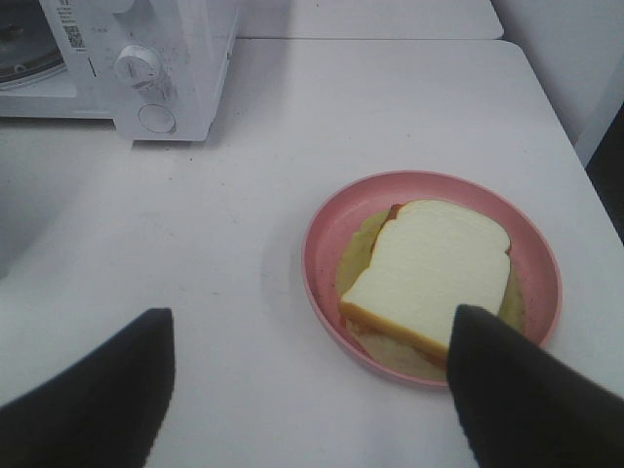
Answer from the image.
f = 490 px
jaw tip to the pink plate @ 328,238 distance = 0.317 m
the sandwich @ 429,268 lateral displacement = 0.094 m right
